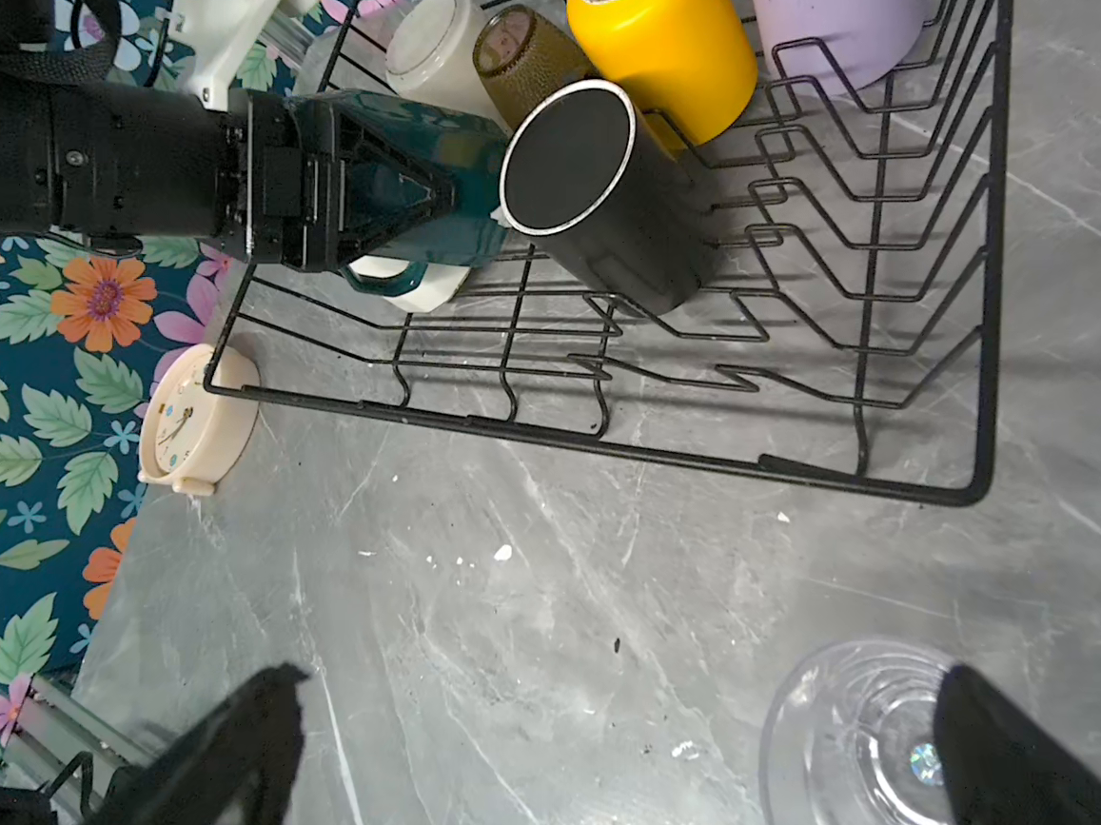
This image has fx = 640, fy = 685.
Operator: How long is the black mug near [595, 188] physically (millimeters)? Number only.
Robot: 121
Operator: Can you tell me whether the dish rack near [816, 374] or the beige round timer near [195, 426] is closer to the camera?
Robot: dish rack
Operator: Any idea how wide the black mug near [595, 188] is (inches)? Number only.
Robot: 2.9
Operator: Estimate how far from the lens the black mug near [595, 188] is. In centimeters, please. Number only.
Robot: 28.7
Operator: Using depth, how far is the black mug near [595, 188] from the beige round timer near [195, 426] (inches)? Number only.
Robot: 19.5
